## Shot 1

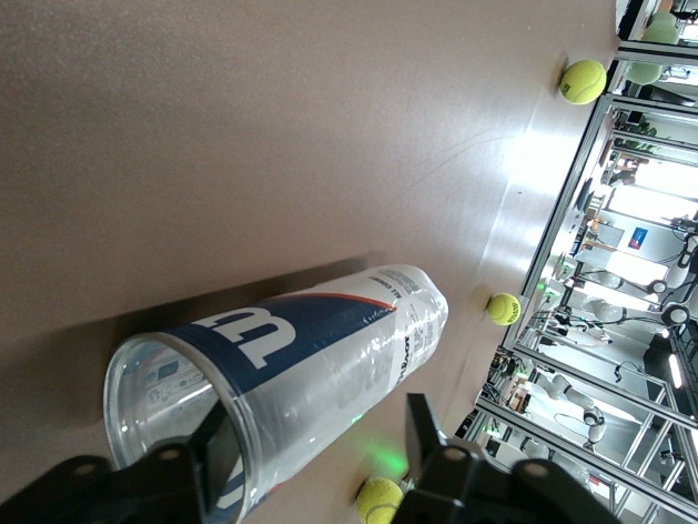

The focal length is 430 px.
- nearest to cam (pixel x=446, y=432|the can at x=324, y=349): the can at x=324, y=349
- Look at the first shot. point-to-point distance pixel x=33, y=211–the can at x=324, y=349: 4.4in
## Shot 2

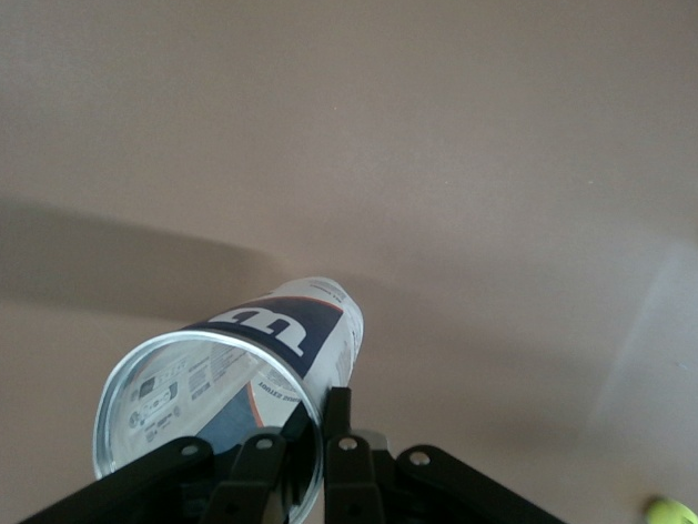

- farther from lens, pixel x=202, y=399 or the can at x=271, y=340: pixel x=202, y=399
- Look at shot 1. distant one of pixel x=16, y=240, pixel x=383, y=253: pixel x=383, y=253
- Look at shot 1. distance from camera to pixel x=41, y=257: 5.0in
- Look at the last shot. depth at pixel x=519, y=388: 21.3in
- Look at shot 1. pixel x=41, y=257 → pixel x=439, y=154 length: 12.3in
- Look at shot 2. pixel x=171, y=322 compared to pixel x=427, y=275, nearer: pixel x=171, y=322
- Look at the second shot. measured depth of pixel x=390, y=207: 16.6in
